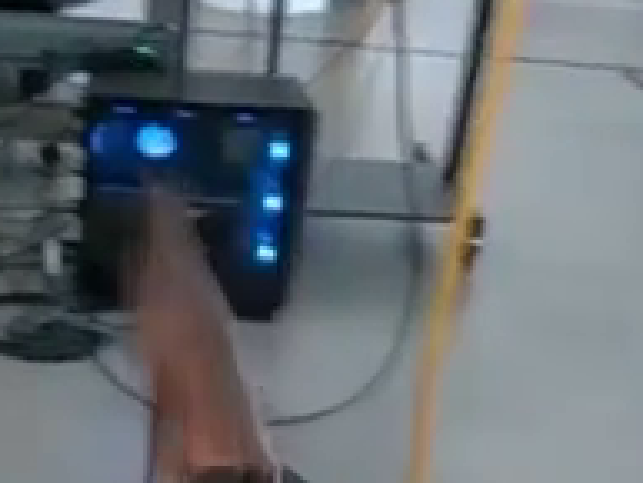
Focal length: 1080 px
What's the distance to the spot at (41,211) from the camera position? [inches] Roughly 108.8 inches.
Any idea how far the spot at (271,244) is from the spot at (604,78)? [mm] About 2875 millimetres, straight-line.
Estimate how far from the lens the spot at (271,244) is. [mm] Somewhere near 2345 millimetres.
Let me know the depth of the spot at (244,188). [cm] I'd estimate 229.9 centimetres.
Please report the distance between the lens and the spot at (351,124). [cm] The camera is 338.0 centimetres from the spot at (351,124).
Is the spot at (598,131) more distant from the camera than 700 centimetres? No
